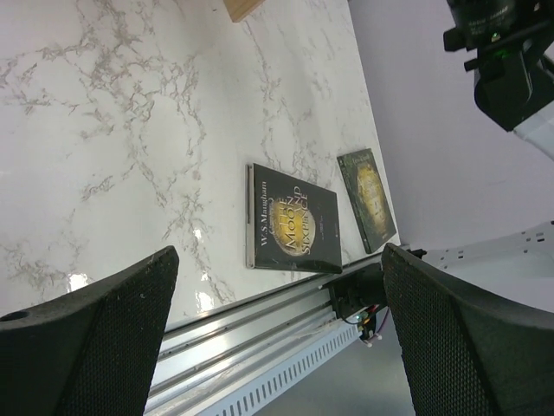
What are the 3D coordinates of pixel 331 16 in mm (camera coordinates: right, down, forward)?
(124, -479, 835)

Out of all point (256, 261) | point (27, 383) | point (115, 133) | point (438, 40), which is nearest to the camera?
point (27, 383)

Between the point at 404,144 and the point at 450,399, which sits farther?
the point at 404,144

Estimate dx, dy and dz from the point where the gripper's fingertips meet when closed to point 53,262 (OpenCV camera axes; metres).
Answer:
(-0.202, 0.029, 0.150)

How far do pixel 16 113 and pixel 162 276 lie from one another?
0.278m

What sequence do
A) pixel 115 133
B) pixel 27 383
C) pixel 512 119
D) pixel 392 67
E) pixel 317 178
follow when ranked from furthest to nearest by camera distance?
pixel 392 67 → pixel 317 178 → pixel 115 133 → pixel 512 119 → pixel 27 383

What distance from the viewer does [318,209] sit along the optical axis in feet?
1.933

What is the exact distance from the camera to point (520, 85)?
0.304 metres

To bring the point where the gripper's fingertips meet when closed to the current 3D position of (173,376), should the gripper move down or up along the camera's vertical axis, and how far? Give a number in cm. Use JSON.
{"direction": "down", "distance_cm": 15.9}

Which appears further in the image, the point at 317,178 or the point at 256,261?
the point at 317,178

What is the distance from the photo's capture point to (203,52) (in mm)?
485

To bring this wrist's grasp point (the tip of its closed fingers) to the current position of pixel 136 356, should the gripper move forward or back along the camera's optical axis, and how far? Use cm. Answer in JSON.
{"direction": "back", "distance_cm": 4.2}

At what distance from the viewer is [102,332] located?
88mm

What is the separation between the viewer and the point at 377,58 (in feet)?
3.025

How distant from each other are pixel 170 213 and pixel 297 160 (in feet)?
0.907

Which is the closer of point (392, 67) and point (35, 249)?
point (35, 249)

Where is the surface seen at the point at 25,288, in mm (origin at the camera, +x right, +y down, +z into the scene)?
(-215, 66, 281)

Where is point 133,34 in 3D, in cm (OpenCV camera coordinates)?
(-17.9, -21.1, 40.5)

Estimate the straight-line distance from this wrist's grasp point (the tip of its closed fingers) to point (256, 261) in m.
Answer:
0.317

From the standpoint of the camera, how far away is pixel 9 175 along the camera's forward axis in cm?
28.8

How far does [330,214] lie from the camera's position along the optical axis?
0.615 m

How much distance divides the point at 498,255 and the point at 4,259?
564mm

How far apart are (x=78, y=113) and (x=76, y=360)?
1.096 ft

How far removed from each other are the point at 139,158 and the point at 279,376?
340 millimetres

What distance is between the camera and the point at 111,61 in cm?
37.7

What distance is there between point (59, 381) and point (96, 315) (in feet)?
0.056

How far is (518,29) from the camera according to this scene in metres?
0.301
